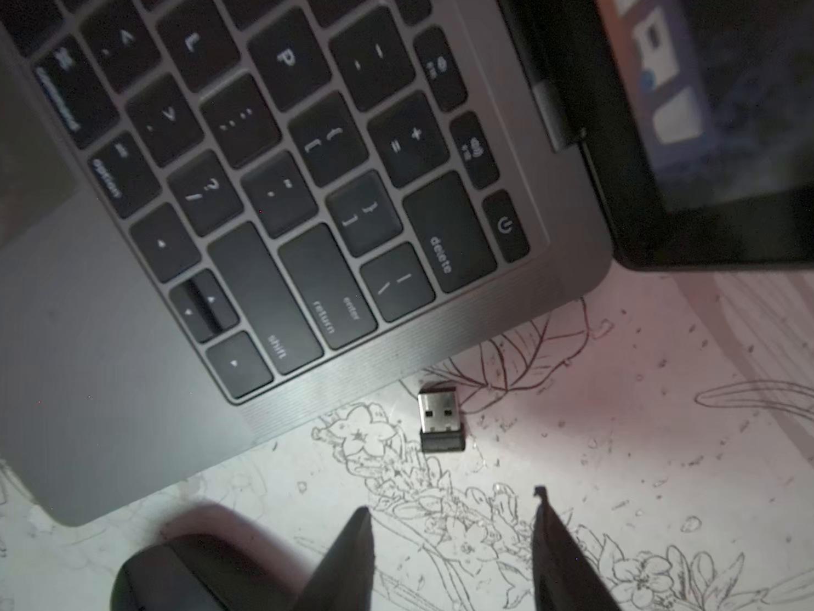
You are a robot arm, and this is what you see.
After flipping this image so left swaps with right, is the laptop at 258,198 on the right or left?
Options: left | right
Answer: right
Cropping in from just one edge, from which edge, top or bottom, would the laptop at 258,198 survive longer than the mouse at 195,600?
Options: top | bottom
Answer: bottom
Suppose a robot drags the mouse at 195,600 a little to the right. Relative to the image, is that away from the centre or toward the centre?
Options: away from the centre | toward the centre
Answer: toward the centre
